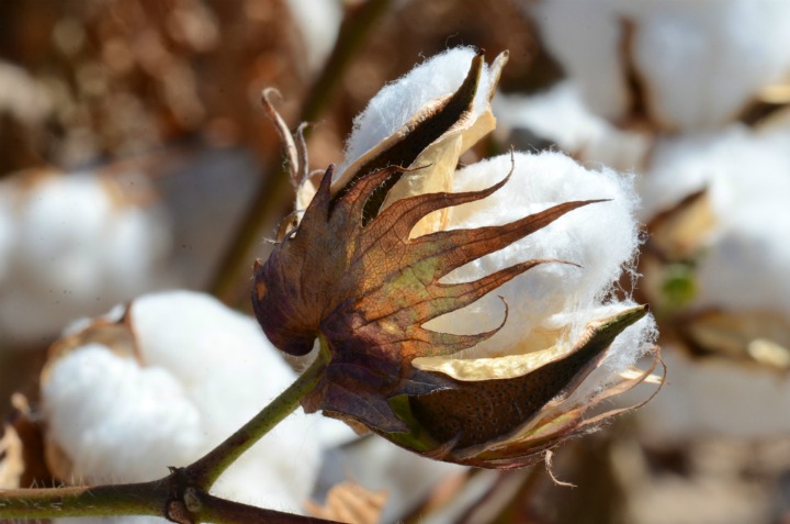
Depth estimate for the boll husk at x=414, y=282, please.
Answer: Close to 0.233 m.
For this image, determine the depth of the cotton plant stem at x=256, y=426.
Answer: Approximately 0.237 m.
What is the range offset of the white cotton puff at x=201, y=388 behind the spot at x=576, y=283?
Answer: Something like 0.083 m.
How much is the distance from the white cotton puff at x=201, y=388 to the boll husk at x=414, y=282?
Answer: 0.097 m or so.
Which is the far one, the spot at x=429, y=91 or the spot at x=713, y=68?
Answer: The spot at x=713, y=68 is more distant.
